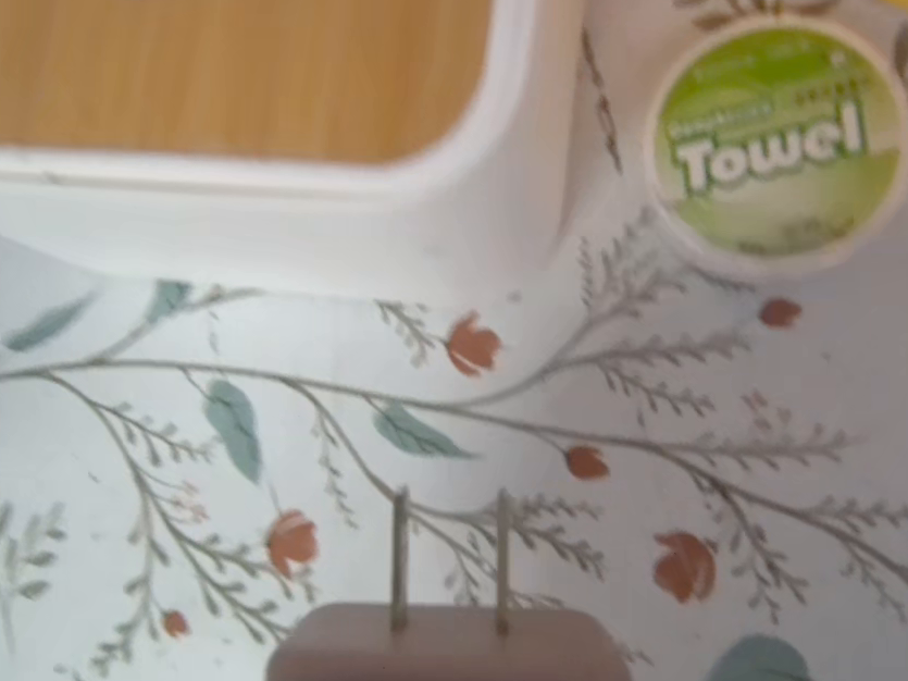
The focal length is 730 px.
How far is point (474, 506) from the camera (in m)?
0.145
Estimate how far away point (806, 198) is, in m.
0.129
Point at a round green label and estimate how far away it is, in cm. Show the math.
Location: (783, 133)
Edge pixels: (751, 30), (803, 255)
Size in the image = √((803 - 751)² + (255 - 30)²) = 231 px
Real size ≈ 4.1 cm
Depth = focal length · real size / size in the image = 730 · 4.1 / 231 = 13.0 cm
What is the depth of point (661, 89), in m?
0.138
